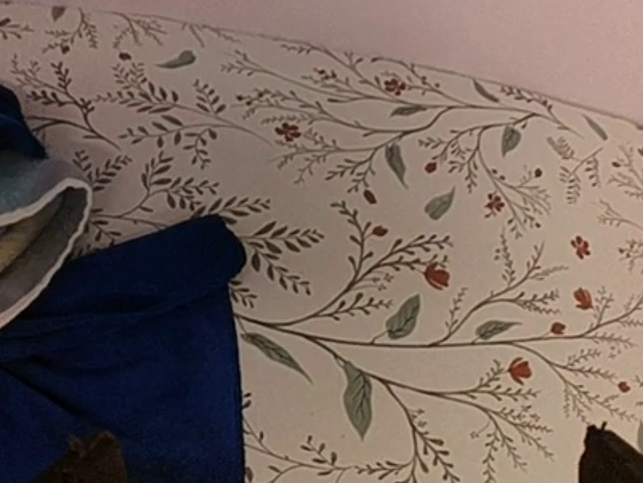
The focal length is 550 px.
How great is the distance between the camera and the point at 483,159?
36.5 centimetres

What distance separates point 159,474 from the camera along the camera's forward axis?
0.23 metres

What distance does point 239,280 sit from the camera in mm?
287

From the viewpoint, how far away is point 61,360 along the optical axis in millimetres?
236

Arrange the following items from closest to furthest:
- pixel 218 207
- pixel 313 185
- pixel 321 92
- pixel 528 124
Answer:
pixel 218 207, pixel 313 185, pixel 321 92, pixel 528 124

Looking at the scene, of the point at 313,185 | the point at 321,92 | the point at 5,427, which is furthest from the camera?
the point at 321,92

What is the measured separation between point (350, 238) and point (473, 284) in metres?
0.08

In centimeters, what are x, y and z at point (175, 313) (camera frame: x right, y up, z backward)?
(-7.2, -3.6, -26.3)

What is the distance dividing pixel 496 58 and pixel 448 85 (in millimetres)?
45

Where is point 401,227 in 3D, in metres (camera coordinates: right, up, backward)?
(0.048, 0.008, -0.325)

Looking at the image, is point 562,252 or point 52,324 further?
point 562,252

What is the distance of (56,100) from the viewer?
0.31 meters

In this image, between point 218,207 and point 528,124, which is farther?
point 528,124

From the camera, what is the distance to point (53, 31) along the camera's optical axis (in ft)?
1.10

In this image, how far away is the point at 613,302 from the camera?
334 millimetres

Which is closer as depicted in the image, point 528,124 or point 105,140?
point 105,140

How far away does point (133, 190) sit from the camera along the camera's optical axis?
0.30 metres

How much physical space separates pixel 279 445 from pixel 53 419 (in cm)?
10.7

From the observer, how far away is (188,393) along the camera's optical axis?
24.4 centimetres

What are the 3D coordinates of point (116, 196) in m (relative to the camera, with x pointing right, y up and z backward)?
(-0.116, 0.024, -0.293)

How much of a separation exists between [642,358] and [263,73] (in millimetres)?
322

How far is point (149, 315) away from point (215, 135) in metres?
0.12
